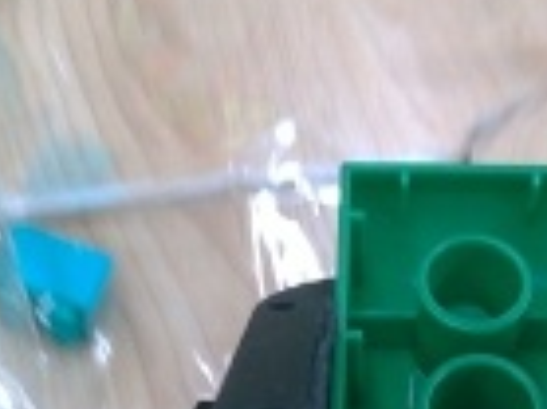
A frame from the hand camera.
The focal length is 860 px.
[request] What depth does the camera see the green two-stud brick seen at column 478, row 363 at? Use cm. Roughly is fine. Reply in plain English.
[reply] The distance between the lens and the green two-stud brick seen at column 478, row 363 is 8 cm.
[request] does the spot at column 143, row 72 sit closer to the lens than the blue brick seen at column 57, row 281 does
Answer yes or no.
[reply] No
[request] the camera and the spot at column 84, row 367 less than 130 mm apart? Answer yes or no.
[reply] No
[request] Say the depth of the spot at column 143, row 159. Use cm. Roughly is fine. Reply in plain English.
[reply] The depth of the spot at column 143, row 159 is 33 cm.
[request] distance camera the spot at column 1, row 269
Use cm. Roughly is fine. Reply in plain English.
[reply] The spot at column 1, row 269 lies at roughly 27 cm from the camera.
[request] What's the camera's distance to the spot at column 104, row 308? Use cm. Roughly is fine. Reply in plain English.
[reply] Measured from the camera, the spot at column 104, row 308 is 30 cm away.
